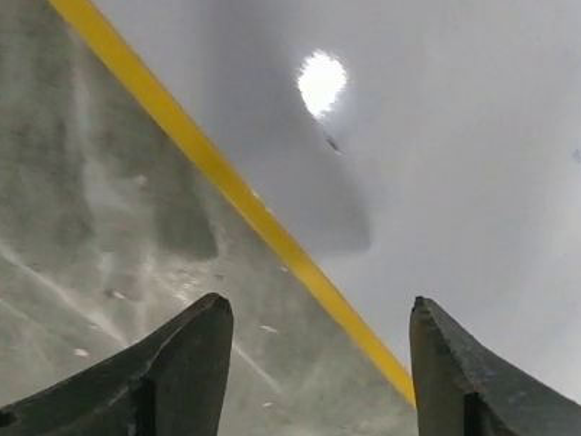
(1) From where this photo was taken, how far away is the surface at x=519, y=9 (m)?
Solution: I'd estimate 0.145 meters.
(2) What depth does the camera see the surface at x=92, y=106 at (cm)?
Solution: 13.8 centimeters or so.
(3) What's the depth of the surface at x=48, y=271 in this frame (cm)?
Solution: Looks like 15.5 centimeters.
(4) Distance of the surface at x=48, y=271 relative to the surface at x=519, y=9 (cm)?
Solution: It's about 12.9 centimeters.
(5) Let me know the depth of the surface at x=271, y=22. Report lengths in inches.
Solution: Estimated at 5.3 inches.
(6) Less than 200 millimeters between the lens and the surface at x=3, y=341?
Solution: Yes
